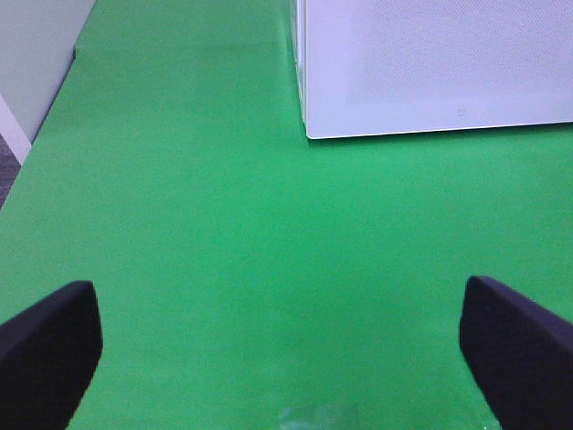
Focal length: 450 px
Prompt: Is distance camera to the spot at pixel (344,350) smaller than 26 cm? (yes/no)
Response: no

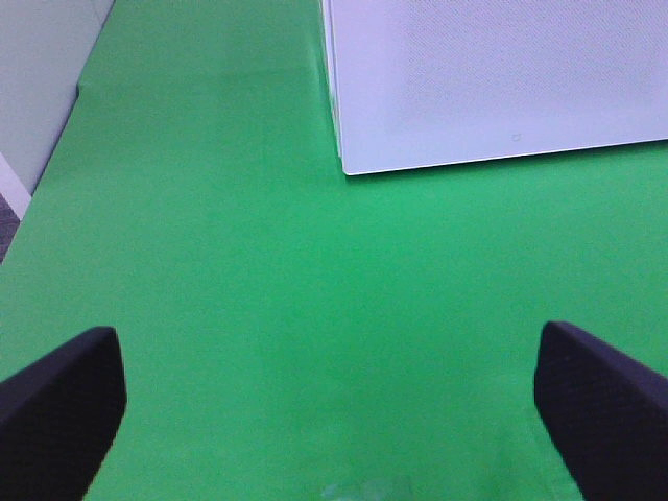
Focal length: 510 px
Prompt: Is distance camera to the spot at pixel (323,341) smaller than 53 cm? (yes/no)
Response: yes

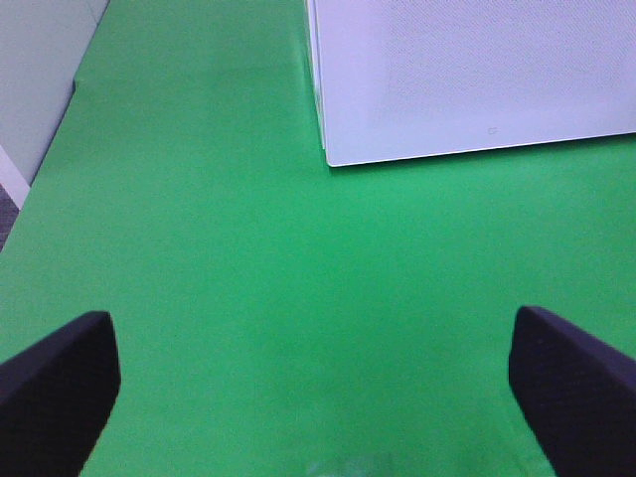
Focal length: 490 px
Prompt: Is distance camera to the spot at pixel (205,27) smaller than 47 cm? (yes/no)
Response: no

